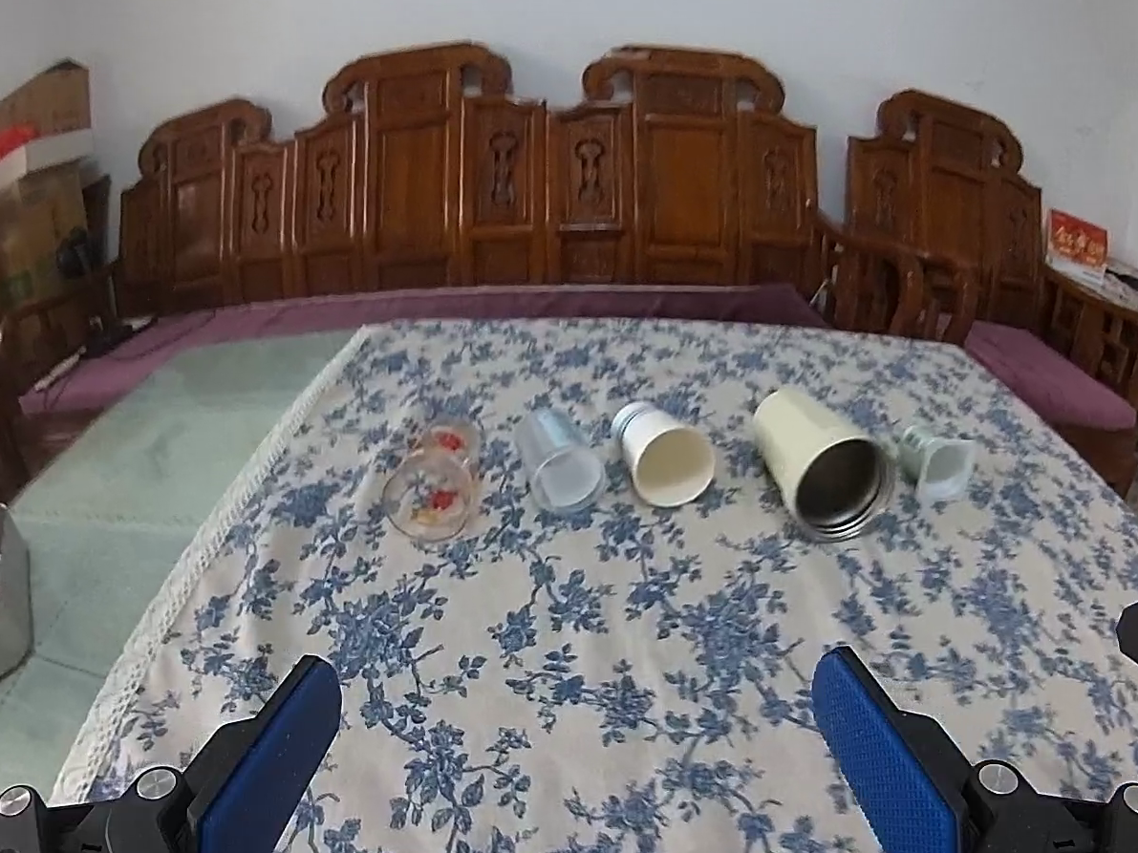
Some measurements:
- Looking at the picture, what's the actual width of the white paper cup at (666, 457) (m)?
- 0.070 metres.
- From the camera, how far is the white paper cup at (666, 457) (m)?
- 0.467 metres.
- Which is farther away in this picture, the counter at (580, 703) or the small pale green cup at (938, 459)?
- The small pale green cup.
